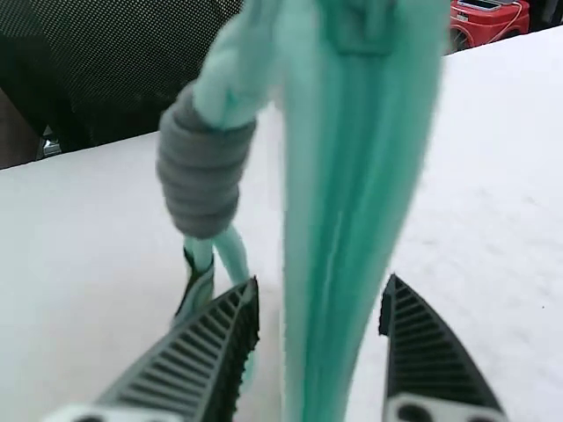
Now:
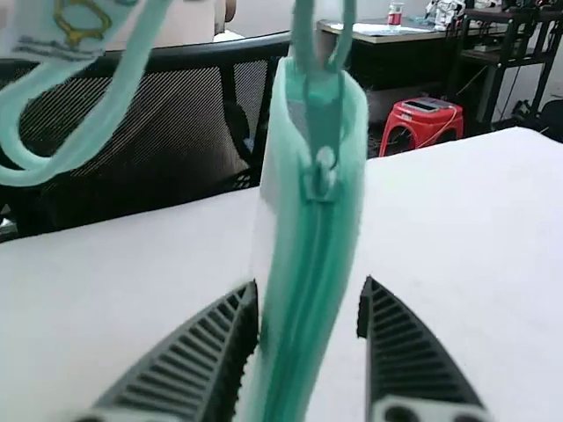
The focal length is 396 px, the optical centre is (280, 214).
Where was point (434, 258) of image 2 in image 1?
[491, 169]
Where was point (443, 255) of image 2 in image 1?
[503, 165]
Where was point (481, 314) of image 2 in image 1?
[544, 229]
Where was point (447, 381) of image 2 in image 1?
on the gripper
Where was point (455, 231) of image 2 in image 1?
[518, 138]
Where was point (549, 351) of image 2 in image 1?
out of view
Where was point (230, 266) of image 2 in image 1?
[264, 183]
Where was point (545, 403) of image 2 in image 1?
out of view
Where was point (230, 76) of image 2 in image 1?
out of view
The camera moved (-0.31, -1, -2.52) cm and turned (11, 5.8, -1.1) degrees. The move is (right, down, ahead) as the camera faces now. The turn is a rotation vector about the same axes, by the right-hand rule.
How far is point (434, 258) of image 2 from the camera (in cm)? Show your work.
In image 1: (491, 169)
Lens distortion: small
With the camera's turn undone = (491, 169) rotated by (-11, -5.8, 1.1) degrees = (442, 249)
Disparity in y = 249 - 258 = -9 px, too small to triangulate
Depth by eye ~ 35.7 cm
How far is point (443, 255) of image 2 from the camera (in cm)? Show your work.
In image 1: (503, 165)
Lens distortion: small
With the camera's turn undone = (503, 165) rotated by (-11, -5.8, 1.1) degrees = (452, 246)
Disparity in x = 452 - 443 = 9 px, too small to triangulate
Depth by eye ~ 36.0 cm
